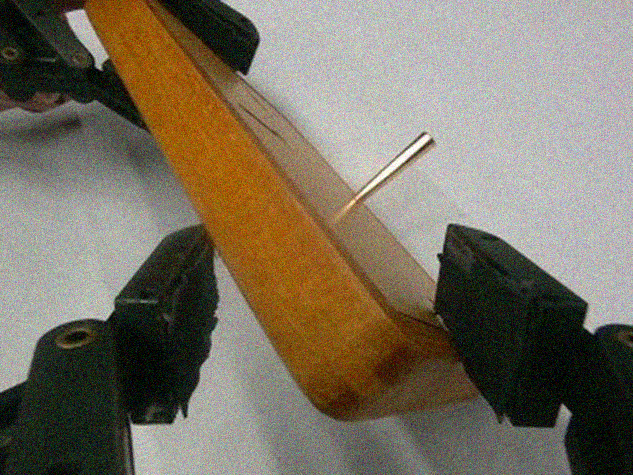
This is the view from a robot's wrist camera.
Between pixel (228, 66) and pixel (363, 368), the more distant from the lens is pixel (228, 66).
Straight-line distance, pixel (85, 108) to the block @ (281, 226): 10in.
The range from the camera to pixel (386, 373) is 3in.
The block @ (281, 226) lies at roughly 3in from the camera.
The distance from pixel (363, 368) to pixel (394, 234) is 6in.
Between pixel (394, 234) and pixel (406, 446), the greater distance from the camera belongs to pixel (394, 234).
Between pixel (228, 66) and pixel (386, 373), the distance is 7in.
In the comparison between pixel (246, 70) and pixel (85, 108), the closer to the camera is pixel (246, 70).
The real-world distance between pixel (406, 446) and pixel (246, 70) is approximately 7in.
